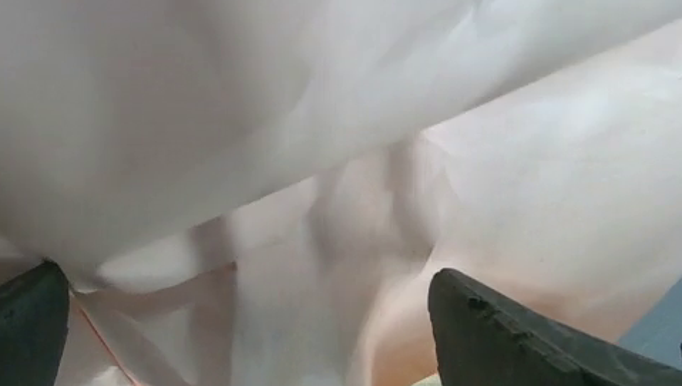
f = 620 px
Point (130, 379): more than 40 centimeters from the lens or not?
no
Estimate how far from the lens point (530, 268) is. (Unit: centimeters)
Point (530, 268) sits about 20.8 centimeters away.
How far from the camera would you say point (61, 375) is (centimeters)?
Estimated at 14.4 centimeters.
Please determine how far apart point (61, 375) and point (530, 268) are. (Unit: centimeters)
That's roughly 14.6 centimeters.
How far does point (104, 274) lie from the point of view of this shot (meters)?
I'd estimate 0.139 meters.
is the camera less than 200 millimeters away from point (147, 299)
yes
